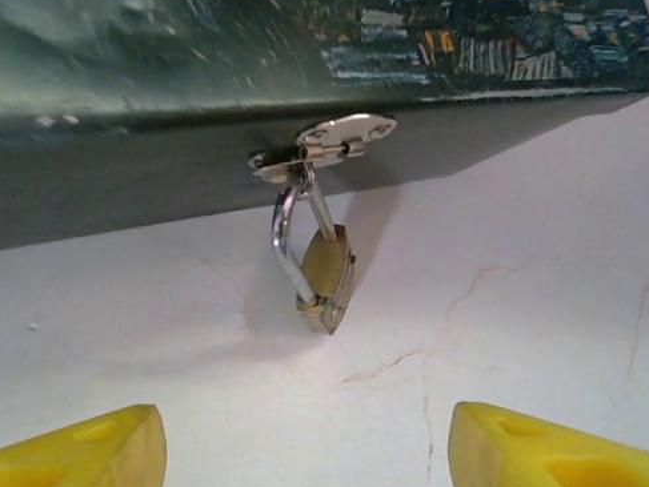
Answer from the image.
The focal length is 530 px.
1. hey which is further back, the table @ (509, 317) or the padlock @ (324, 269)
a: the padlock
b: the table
b
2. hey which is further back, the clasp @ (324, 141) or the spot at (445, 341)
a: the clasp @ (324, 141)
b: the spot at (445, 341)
b
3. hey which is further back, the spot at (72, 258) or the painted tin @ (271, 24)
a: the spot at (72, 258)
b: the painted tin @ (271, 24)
a
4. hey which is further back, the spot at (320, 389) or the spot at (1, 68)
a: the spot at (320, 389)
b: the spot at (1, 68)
a
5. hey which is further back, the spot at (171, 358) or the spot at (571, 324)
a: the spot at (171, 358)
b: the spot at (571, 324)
b
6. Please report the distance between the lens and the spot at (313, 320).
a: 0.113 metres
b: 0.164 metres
b
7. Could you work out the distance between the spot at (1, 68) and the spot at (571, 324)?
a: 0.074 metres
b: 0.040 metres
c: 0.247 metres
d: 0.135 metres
c
